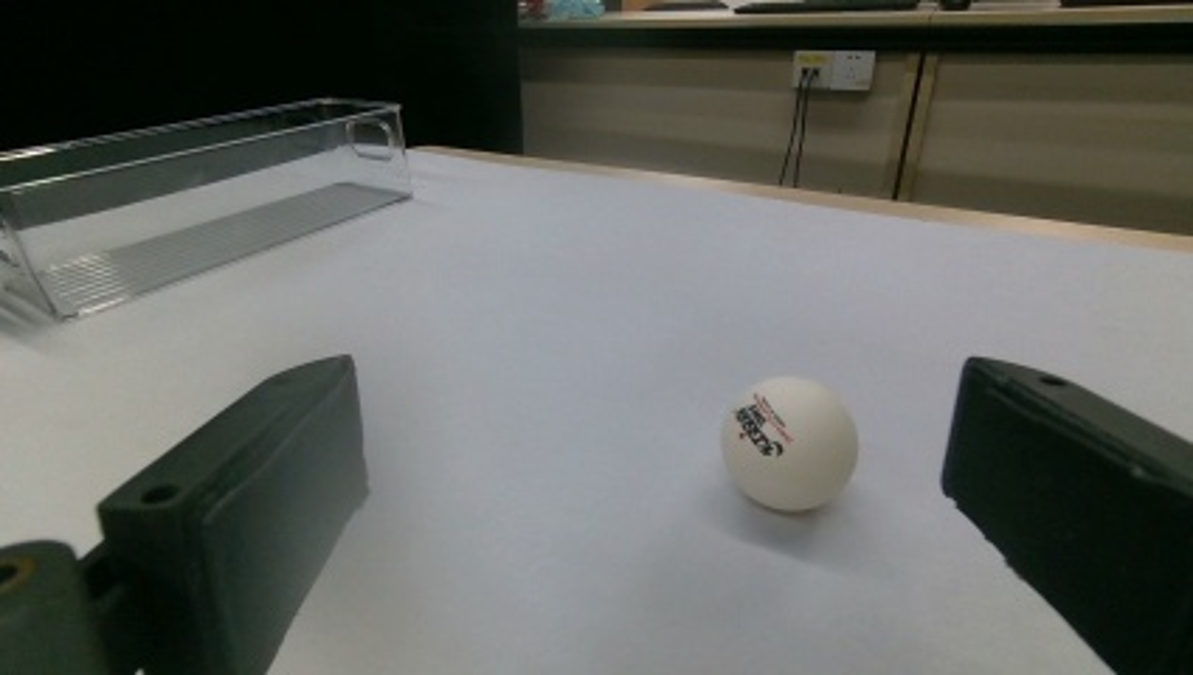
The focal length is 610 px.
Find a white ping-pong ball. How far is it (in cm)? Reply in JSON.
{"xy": [789, 431], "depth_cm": 17.2}
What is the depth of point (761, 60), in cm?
146.2
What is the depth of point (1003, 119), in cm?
127.4
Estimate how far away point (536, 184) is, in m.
0.51
